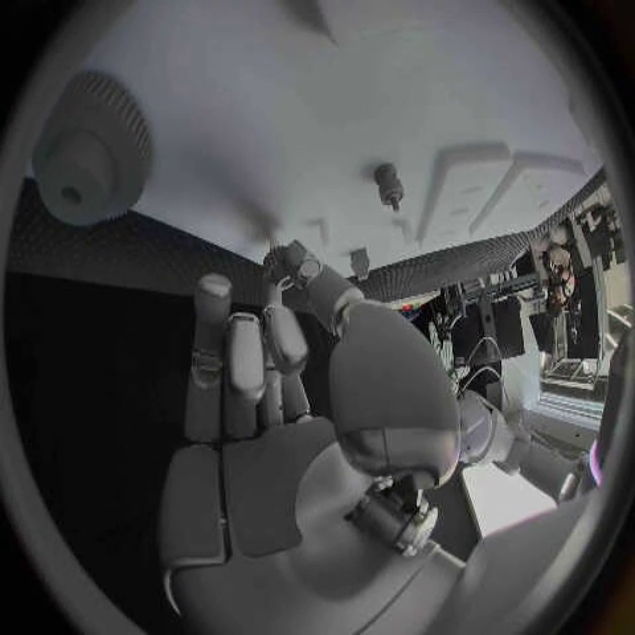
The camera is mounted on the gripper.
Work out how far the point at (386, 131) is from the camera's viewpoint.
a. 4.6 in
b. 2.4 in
b
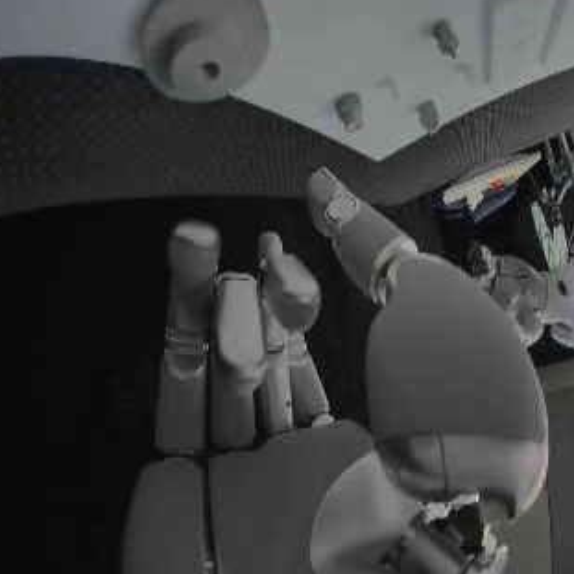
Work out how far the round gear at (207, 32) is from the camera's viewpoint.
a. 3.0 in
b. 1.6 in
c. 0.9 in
a
